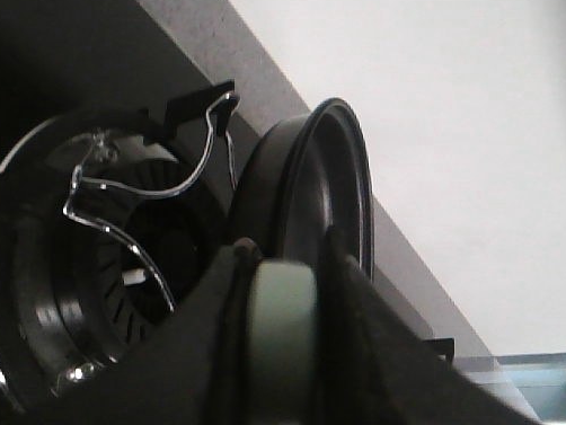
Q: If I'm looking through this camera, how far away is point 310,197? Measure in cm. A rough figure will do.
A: 26
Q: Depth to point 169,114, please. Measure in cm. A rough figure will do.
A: 34
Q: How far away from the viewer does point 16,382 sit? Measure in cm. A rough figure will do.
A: 23
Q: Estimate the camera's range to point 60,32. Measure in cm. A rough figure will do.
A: 30
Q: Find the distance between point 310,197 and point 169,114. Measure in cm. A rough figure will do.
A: 13
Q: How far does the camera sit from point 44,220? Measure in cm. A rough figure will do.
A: 25
